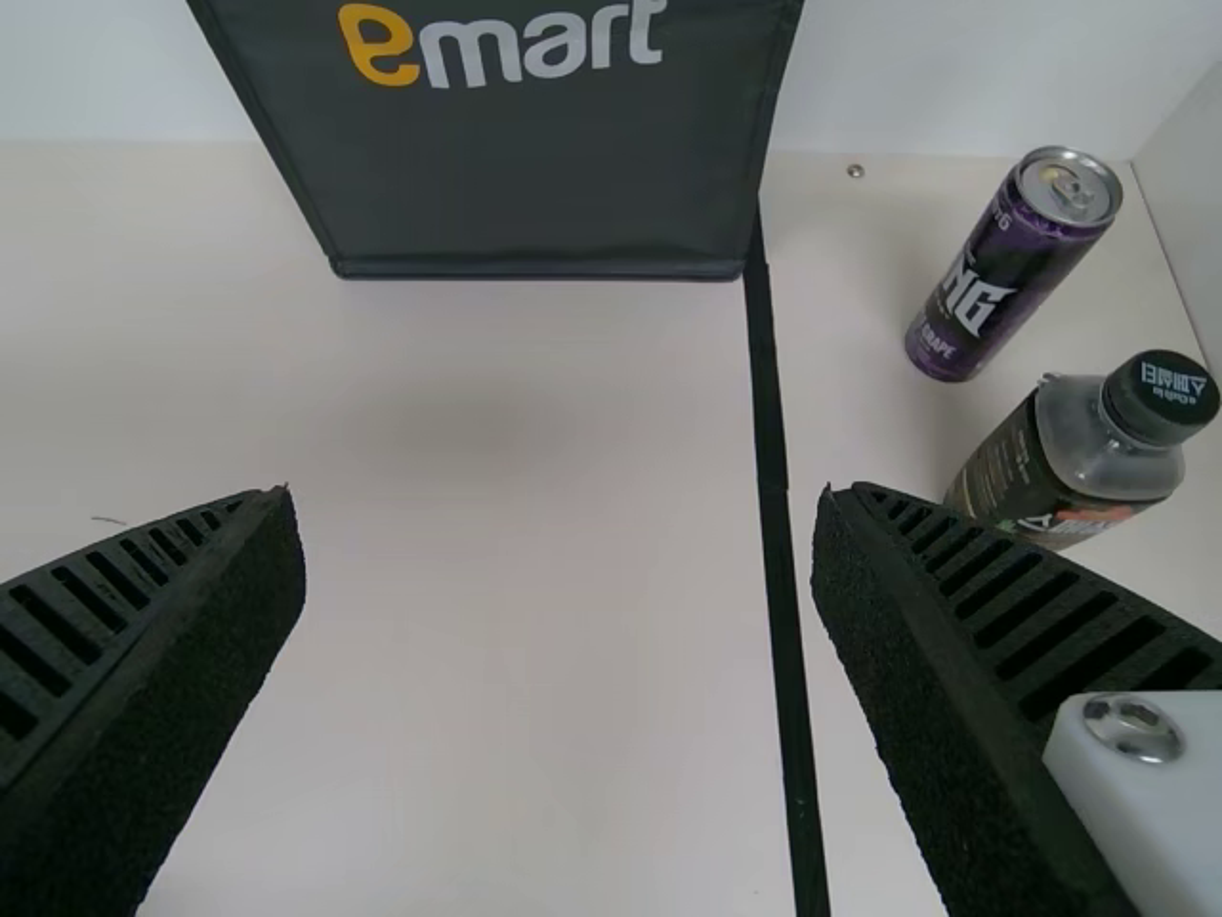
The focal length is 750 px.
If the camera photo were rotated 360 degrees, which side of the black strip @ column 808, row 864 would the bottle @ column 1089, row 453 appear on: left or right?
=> right
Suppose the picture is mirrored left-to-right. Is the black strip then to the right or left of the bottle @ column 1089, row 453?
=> right
